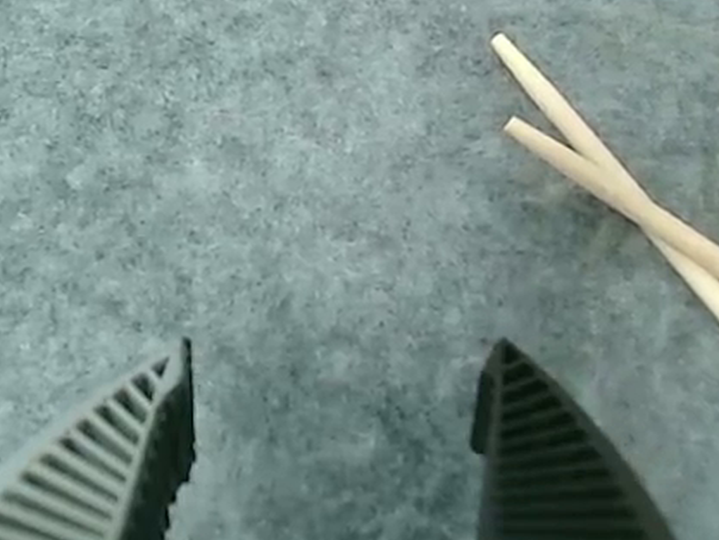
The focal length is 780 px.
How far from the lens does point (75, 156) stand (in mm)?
156

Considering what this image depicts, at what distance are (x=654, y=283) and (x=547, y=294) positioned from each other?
21mm

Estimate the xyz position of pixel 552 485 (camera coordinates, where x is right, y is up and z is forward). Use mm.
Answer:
(23, -25, 96)

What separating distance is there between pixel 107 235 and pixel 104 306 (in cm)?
1.5

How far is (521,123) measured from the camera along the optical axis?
163mm

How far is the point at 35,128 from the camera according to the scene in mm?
157

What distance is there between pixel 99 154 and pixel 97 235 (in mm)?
17

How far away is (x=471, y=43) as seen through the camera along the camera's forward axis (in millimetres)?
168

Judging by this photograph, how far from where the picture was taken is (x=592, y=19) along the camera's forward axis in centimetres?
17.1

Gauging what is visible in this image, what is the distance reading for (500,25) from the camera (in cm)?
16.9

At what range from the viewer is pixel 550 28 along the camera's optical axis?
0.170m

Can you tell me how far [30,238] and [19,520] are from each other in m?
0.081

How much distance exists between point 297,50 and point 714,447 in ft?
0.374

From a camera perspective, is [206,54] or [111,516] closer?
[111,516]

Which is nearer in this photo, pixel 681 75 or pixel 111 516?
pixel 111 516

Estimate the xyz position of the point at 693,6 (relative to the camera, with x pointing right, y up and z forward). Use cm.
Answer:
(7.1, 5.7, 17.4)

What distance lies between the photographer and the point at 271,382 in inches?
6.00

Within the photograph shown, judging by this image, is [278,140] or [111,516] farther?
[278,140]

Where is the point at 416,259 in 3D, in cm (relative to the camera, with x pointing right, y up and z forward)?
(1.1, 0.2, 15.9)

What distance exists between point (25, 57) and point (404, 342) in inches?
3.93

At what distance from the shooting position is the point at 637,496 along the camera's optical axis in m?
0.094
